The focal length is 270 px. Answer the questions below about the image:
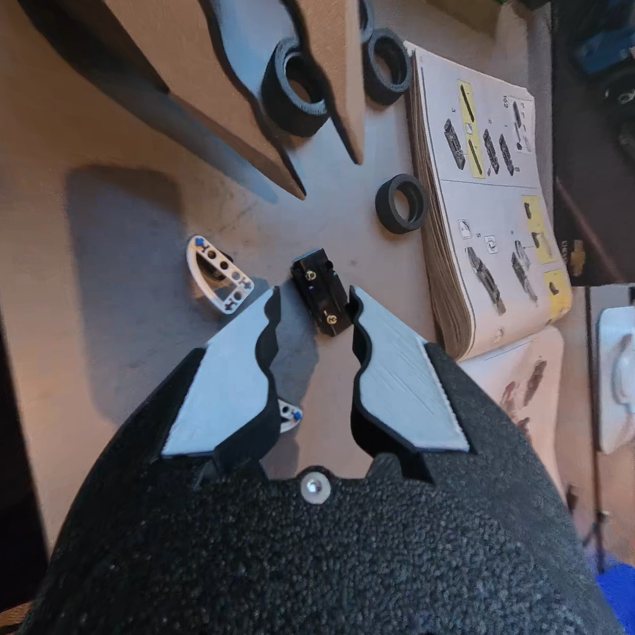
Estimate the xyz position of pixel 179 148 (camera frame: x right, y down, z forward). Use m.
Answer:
(-0.074, -0.091, 0.144)

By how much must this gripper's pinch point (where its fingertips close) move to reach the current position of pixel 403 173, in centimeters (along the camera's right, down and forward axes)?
(7.1, -10.4, 6.5)

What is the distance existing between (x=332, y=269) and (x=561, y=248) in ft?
1.089

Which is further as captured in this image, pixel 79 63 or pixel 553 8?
pixel 553 8

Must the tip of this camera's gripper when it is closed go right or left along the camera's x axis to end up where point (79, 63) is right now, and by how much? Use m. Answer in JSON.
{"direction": "left", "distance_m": 0.110}

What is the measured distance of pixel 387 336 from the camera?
99mm

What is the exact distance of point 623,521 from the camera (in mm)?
454

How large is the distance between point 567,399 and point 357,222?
38.8 cm

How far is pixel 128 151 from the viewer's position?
0.437ft

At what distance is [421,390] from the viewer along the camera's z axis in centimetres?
7.8

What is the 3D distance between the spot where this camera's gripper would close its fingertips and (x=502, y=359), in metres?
0.208

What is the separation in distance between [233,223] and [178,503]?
143mm

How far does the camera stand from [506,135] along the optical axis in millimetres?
270

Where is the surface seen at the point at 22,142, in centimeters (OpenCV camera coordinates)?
(-12.8, -7.6, 11.5)

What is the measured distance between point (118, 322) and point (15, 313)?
36mm

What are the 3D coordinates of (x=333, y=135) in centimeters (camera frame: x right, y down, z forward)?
(1.1, -12.8, 18.7)

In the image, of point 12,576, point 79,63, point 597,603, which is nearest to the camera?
point 597,603

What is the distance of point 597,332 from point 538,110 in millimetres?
322

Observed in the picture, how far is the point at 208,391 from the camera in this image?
0.076 metres

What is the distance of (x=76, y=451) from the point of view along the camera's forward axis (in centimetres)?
12.6

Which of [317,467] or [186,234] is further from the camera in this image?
[317,467]

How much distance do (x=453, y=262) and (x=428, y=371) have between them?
157 mm

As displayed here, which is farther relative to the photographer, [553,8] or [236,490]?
[553,8]

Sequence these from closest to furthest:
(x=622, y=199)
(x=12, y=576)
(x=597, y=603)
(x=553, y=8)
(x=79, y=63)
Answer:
(x=597, y=603) < (x=79, y=63) < (x=12, y=576) < (x=622, y=199) < (x=553, y=8)

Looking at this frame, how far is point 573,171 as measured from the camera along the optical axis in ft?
1.031

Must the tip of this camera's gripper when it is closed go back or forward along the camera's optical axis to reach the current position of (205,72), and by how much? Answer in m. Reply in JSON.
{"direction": "back", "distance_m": 0.061}

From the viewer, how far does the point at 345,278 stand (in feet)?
0.636
